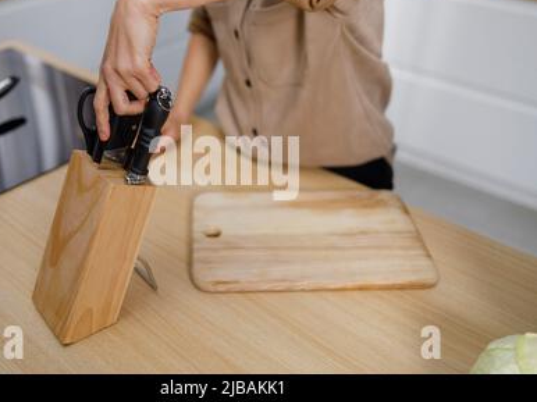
<question>Does the wooden knife block fit in 24 cm of space side to side?</question>
<answer>Yes.</answer>
<question>i need the depth for the wooden knife block
Tell me briefly.</question>
<answer>Looks like 101.9 cm.</answer>
<question>Could you tell me how long the wooden knife block is in the real world? Tell me briefly.</question>
<answer>Approximately 21.5 cm.</answer>
